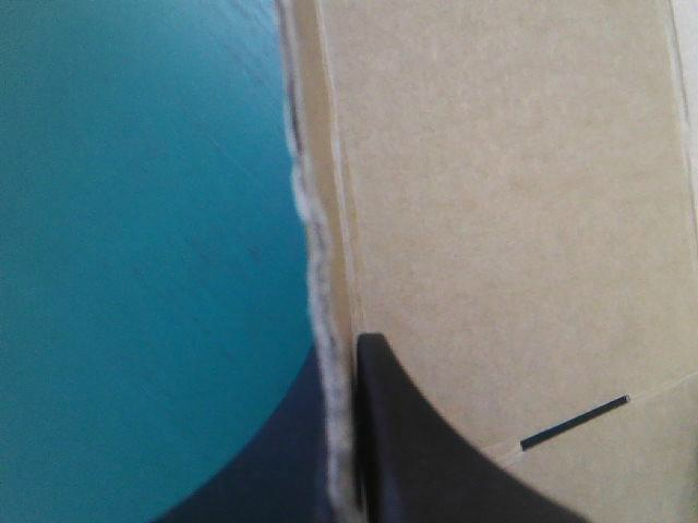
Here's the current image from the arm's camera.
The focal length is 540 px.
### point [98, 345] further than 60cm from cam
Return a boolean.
false

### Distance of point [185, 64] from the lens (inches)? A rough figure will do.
around 12in

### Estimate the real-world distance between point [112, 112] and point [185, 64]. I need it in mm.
around 54mm

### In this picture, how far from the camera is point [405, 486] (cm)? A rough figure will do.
around 6cm

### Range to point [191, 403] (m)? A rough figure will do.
around 0.33m

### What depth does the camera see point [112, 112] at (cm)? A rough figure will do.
around 31cm

